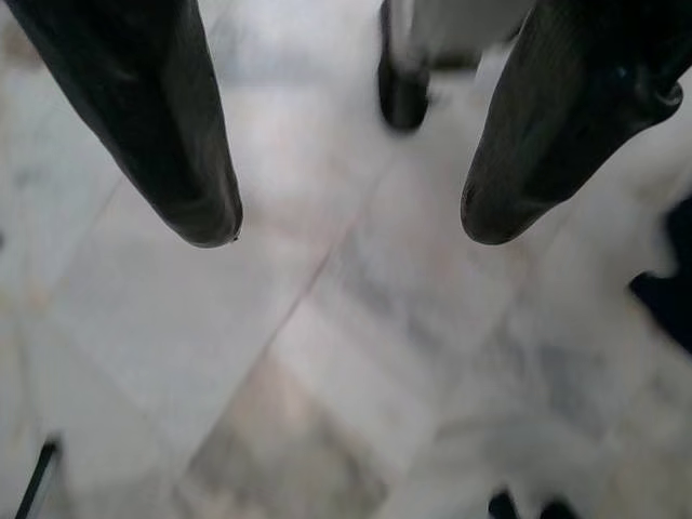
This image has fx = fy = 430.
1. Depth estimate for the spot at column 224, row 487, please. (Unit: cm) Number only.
70.6
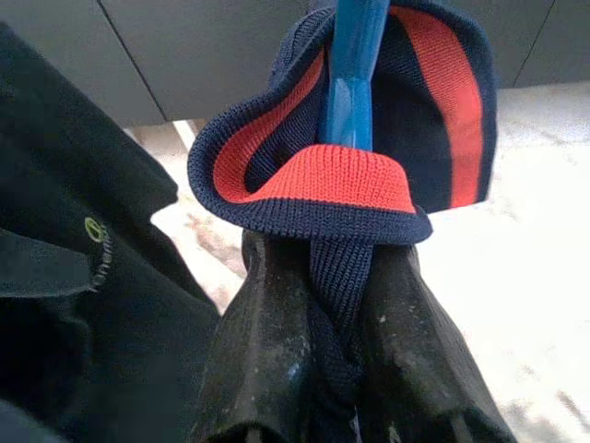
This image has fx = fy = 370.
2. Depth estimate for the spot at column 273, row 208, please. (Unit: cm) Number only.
6.3
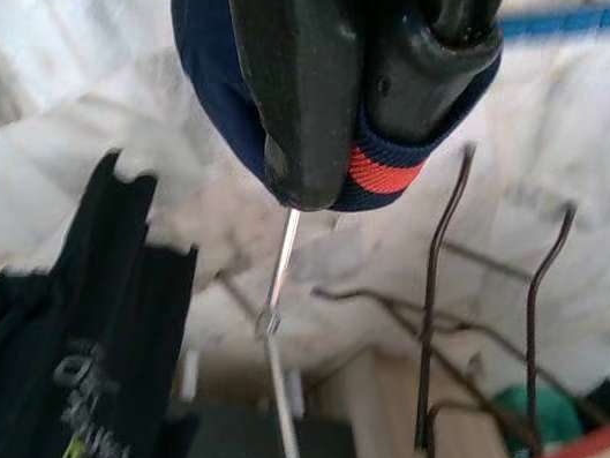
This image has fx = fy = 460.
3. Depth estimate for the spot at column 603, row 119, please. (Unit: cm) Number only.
106.9
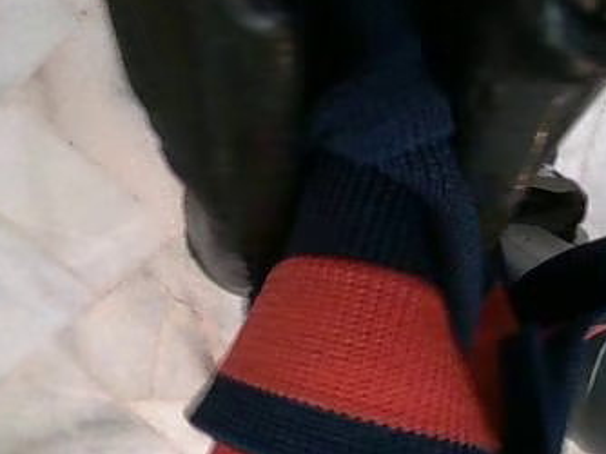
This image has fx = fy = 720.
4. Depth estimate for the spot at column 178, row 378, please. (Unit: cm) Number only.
107.0
